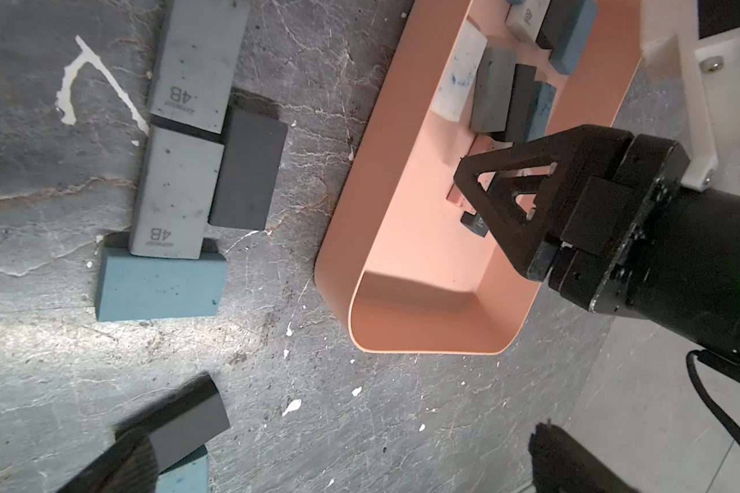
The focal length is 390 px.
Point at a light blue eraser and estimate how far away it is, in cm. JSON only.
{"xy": [574, 38], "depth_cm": 26.2}
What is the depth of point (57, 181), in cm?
12.6
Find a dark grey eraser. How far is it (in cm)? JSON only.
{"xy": [256, 134], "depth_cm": 15.2}
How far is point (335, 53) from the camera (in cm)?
17.2
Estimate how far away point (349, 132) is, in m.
0.191
